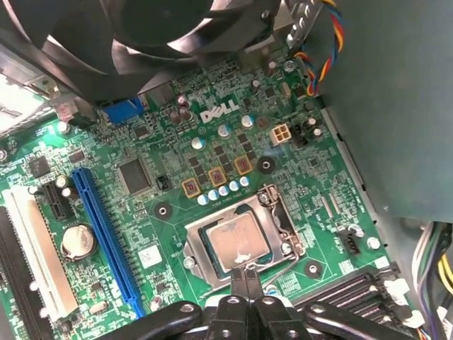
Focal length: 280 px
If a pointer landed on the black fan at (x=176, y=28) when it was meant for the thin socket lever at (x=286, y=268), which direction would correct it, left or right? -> right
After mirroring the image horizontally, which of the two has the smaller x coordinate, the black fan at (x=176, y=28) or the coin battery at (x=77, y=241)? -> the black fan
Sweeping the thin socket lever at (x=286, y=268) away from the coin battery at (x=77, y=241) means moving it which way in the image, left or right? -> right
